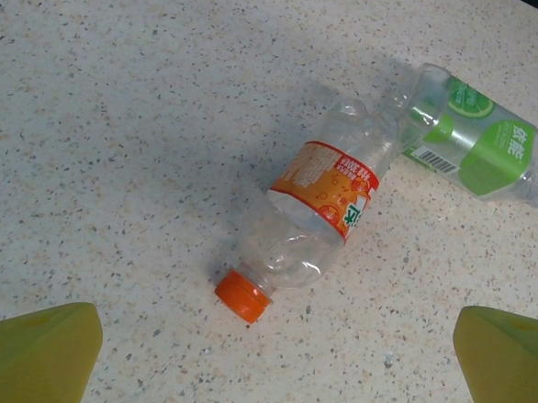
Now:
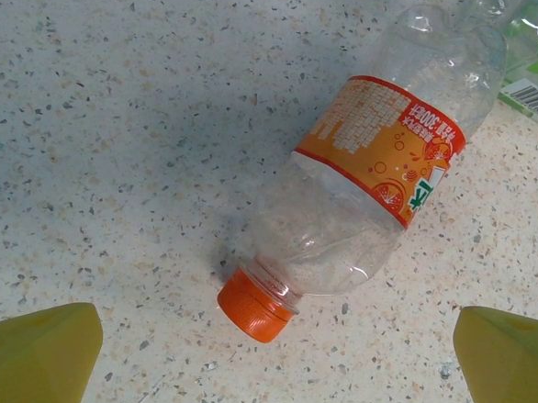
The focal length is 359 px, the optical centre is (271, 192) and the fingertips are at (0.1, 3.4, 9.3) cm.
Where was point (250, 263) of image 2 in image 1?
[238, 265]
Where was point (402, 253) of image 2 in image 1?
[350, 269]
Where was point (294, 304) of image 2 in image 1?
[270, 295]
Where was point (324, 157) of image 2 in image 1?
[288, 190]
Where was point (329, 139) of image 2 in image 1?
[291, 180]
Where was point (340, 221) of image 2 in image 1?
[299, 232]
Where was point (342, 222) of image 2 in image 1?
[302, 236]
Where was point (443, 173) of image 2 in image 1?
[366, 201]
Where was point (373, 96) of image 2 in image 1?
[318, 153]
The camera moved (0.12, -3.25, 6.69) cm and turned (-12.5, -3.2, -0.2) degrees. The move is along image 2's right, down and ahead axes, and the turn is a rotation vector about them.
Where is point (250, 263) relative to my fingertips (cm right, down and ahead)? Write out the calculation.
In image 1: (238, 265)
Lens distortion: small
With the camera's turn undone = (238, 265) rotated by (12.5, 3.2, 0.2) degrees = (259, 185)
Disparity in y = 185 - 263 = -78 px
Pixels from centre = 185 - 192 = -7 px
Depth = (focal length × move down - pixels from centre × move ahead) / disparity = (359 × (-3.25) - (-7) × 6.69) / (-78) = (-1166.75 - (-46.83)) / (-78) = -1119.92 / (-78) = 14.4 cm
Right of the camera = (x - centre x) × depth / focal length = (250 - 271) × 14.4 / 359 = -0.8 cm
Down from the camera = (y - centre y) × depth / focal length = (263 - 192) × 14.4 / 359 = 2.8 cm
From the fingertips = (right, down, depth) - fingertips = (-0.8, 2.8, 14.4) - (0.1, 3.4, 9.3) = (-0.9, -0.6, 5.1) cm
Would closing now pinch that exact spot? no
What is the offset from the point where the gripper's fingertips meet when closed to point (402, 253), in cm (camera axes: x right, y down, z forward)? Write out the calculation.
In image 1: (350, 269)
Lens distortion: small
With the camera's turn undone = (350, 269) rotated by (12.5, 3.2, 0.2) degrees = (369, 190)
Disparity in y = 190 - 253 = -63 px
Pixels from centre = 190 - 192 = -2 px
Depth = (focal length × move down - pixels from centre × move ahead) / disparity = (359 × (-3.25) - (-2) × 6.69) / (-63) = (-1166.75 - (-13.38)) / (-63) = -1153.37 / (-63) = 18.3 cm
Right of the camera = (x - centre x) × depth / focal length = (402 - 271) × 18.3 / 359 = 6.7 cm
Down from the camera = (y - centre y) × depth / focal length = (253 - 192) × 18.3 / 359 = 3.1 cm
From the fingertips = (right, down, depth) - fingertips = (6.7, 3.1, 18.3) - (0.1, 3.4, 9.3) = (6.6, -0.3, 9.0) cm
Would closing now pinch that exact spot? no
